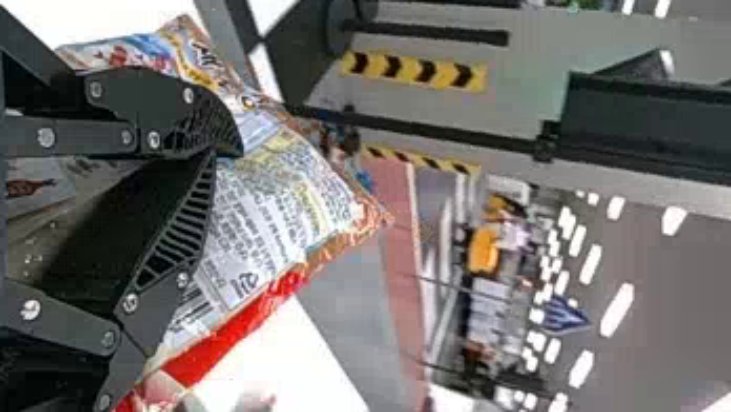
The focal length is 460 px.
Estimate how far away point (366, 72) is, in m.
2.45
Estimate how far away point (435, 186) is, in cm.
550.9
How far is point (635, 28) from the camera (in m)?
2.44
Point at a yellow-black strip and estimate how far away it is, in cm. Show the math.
Location: (440, 74)
Edge pixels: (341, 63), (487, 79)
Apparent span = √((487 - 341)² + (79 - 63)²) = 147 px
Real span ≈ 79.8 cm
Distance from the camera = focal length × real span / apparent span = 460 × 79.8 / 147 = 249.7 cm
